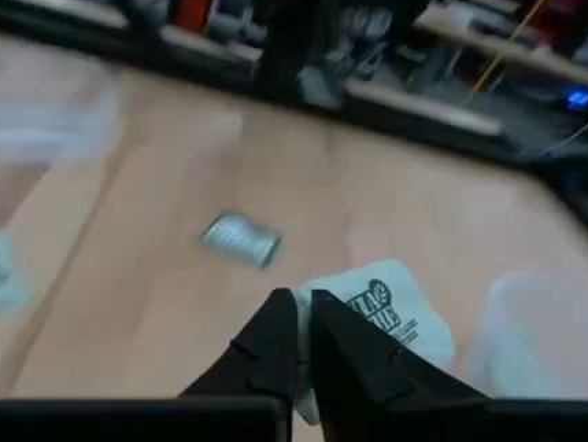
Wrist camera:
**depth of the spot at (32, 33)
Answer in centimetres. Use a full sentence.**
The camera sees the spot at (32, 33) at a depth of 45.0 cm.

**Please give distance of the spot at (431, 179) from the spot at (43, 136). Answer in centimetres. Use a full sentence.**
The vector from the spot at (431, 179) to the spot at (43, 136) has a length of 37.4 cm.

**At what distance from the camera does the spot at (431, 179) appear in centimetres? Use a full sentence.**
The distance between the lens and the spot at (431, 179) is 48.5 cm.

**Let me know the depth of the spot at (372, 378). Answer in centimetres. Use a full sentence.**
From where the picture was taken, the spot at (372, 378) is about 6.5 cm away.

